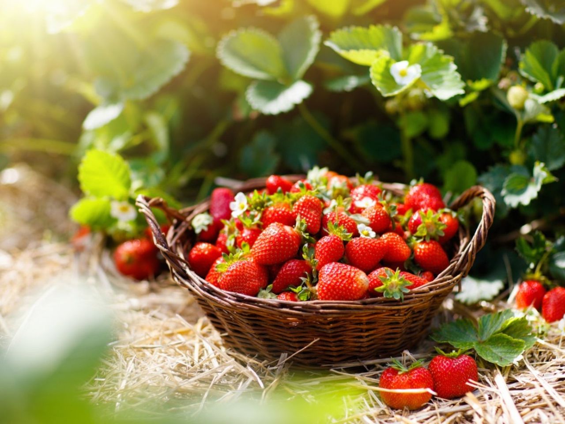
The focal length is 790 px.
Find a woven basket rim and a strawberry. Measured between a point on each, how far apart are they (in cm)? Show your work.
Woven basket rim: pixel (314, 305), depth ≈ 47.9 cm
Strawberry: pixel (341, 282), depth ≈ 49.0 cm
Gap in the image plane ≈ 2.1 cm
Depth gap = 49.0 - 47.9 = 1.1 cm
Distance = √(gap in the image plane² + depth gap²) = √(2.1² + 1.1²) = 2.4 cm
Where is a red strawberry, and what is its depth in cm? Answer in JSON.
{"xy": [406, 382], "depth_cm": 49.0}
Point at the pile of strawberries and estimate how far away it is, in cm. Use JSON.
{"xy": [323, 239], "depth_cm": 51.4}
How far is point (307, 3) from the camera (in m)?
0.724
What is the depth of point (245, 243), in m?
0.538
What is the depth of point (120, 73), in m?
0.749
